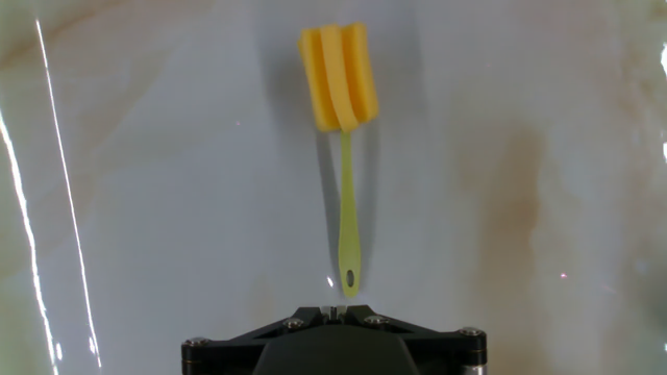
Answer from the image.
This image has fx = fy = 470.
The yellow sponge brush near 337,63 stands 4.5 centimeters high.
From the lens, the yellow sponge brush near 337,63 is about 31.6 centimeters away.
